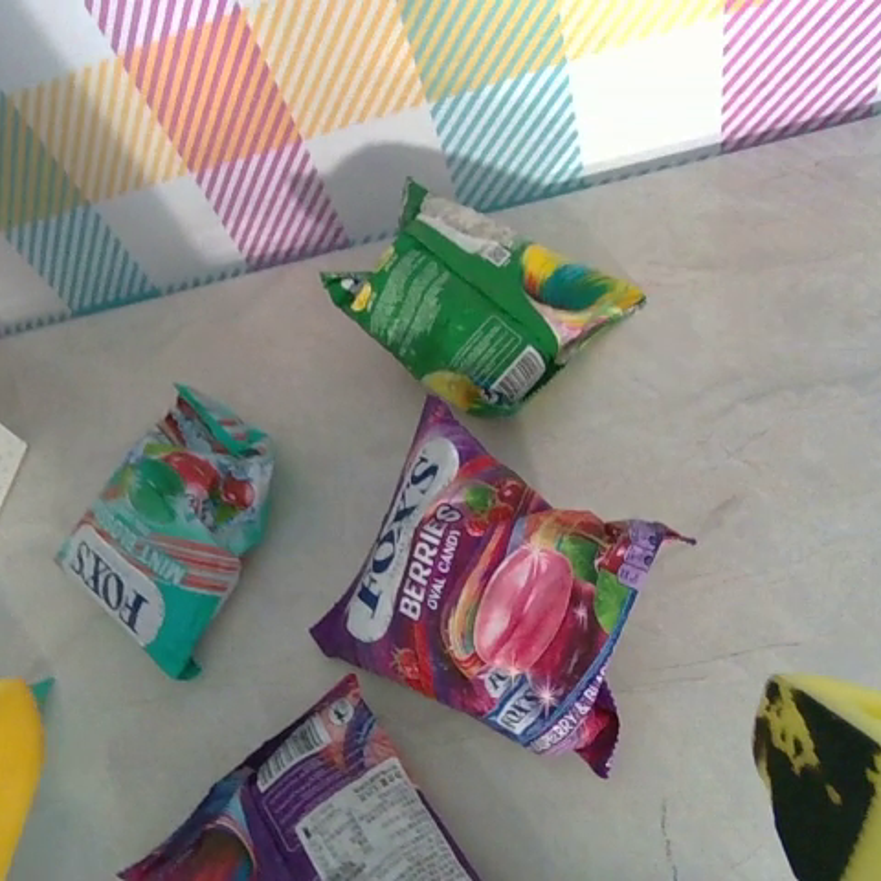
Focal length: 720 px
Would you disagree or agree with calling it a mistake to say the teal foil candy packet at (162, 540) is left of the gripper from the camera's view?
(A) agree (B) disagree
(B) disagree
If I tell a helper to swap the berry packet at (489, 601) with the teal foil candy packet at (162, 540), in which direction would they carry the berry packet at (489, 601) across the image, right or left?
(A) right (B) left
(B) left
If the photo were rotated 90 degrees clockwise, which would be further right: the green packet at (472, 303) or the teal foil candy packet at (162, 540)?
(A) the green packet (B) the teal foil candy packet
(A) the green packet
